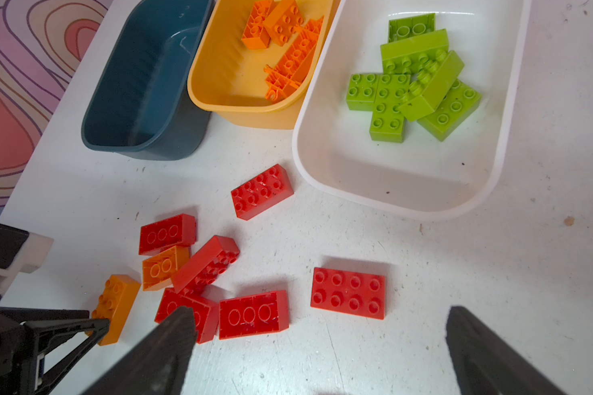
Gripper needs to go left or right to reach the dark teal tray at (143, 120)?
Left, judging by the image.

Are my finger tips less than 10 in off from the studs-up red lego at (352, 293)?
Yes.

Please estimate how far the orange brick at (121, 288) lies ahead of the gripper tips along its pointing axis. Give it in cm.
Around 16.0 cm to go.

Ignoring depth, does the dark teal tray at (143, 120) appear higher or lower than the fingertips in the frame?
In the frame, the dark teal tray at (143, 120) appears higher than the fingertips.

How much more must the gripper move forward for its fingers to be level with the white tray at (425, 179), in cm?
About 16.2 cm, forward only.

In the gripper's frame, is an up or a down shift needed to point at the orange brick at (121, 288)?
In the gripper's frame, pointing straight at the orange brick at (121, 288) requires the gripper to move down.

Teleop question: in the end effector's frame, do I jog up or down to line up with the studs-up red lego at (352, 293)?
Move down.

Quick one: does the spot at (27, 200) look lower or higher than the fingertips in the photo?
In the photo, the spot at (27, 200) appears higher than the fingertips.

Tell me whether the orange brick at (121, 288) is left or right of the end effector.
Left, I think.

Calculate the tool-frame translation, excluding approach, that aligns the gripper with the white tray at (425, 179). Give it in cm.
The sideways and vertical offset from the gripper's axis to the white tray at (425, 179) is 10.5 cm right and 3.8 cm down.

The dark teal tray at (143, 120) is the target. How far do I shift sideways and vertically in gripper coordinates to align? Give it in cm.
The gripper should go 26.6 cm left and 4.2 cm down.

